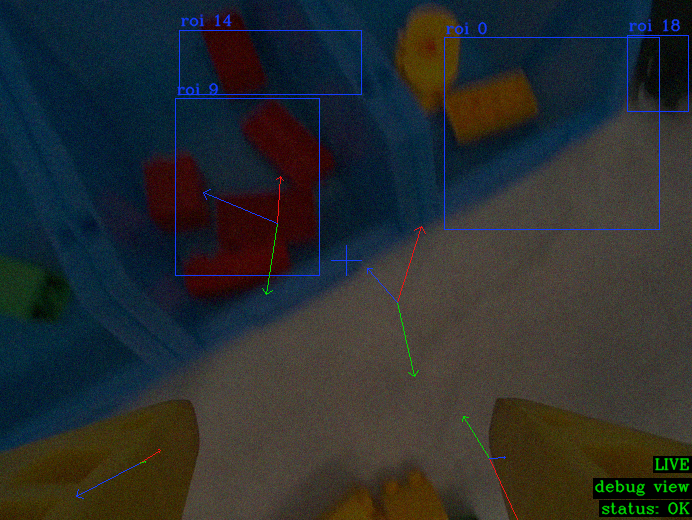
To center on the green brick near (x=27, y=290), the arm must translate left.
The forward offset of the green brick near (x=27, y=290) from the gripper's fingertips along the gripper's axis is 6.0 in.
